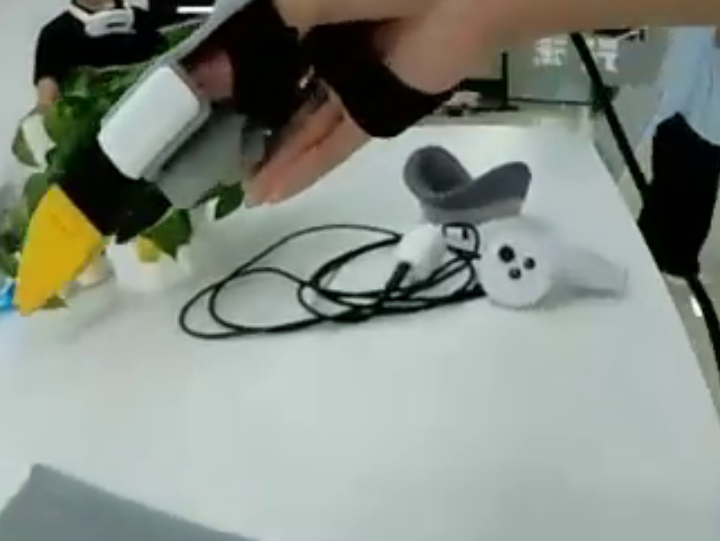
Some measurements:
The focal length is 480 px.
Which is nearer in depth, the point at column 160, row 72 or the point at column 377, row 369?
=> The point at column 160, row 72.
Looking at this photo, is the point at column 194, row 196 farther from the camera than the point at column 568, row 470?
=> No.
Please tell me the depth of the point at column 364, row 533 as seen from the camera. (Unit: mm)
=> 211 mm.
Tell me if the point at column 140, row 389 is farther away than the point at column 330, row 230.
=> No.
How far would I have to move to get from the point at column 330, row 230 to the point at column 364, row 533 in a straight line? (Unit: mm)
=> 457 mm.
